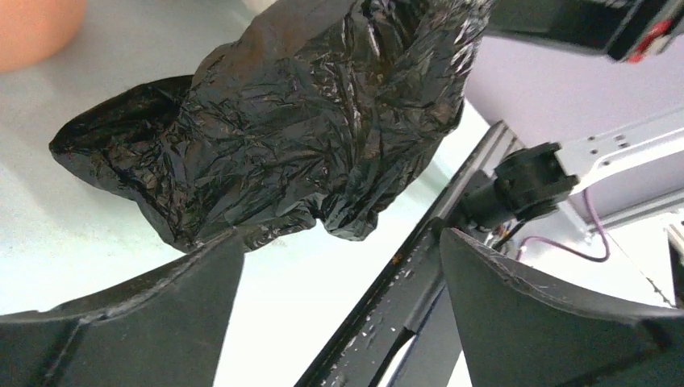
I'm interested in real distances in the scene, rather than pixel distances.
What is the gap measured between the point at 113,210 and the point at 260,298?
0.146 metres

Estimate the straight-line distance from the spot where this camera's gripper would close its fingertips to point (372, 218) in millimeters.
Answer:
55

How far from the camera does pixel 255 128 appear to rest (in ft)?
0.643

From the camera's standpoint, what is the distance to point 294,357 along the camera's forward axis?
314 millimetres

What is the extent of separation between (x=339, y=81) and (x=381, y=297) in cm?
28.0

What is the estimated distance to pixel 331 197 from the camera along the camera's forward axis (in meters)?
0.195

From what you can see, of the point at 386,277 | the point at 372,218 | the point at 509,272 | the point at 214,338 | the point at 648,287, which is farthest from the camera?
the point at 648,287

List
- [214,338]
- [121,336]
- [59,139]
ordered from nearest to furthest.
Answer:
1. [121,336]
2. [214,338]
3. [59,139]

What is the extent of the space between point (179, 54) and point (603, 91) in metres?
0.710

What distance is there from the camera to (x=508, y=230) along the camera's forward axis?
55.8 cm

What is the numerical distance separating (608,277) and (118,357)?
0.865m

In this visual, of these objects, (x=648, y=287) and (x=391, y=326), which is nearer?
(x=391, y=326)

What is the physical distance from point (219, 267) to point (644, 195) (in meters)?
0.881

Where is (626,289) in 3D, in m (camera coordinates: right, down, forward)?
(0.588, 0.198, 0.714)

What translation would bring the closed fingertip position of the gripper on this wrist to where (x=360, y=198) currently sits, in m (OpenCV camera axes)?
(0.010, -0.016, 0.040)

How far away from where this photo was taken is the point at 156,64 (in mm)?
369

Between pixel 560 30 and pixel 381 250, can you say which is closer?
pixel 560 30

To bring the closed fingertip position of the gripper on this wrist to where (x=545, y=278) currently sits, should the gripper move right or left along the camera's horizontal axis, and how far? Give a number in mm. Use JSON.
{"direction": "right", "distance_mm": 54}

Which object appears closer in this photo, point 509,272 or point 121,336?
point 121,336

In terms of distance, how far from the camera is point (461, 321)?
0.402ft

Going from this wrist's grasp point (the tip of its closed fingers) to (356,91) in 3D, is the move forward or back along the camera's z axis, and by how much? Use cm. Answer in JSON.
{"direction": "forward", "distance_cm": 2.3}

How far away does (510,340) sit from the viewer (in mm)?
87

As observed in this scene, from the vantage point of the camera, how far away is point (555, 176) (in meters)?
0.418

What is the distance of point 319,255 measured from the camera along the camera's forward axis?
372mm

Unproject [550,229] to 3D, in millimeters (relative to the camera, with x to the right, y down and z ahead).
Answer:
(392, 65, 653)

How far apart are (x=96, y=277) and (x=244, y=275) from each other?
0.114m

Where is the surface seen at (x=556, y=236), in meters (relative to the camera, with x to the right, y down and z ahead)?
(0.404, 0.079, 0.652)
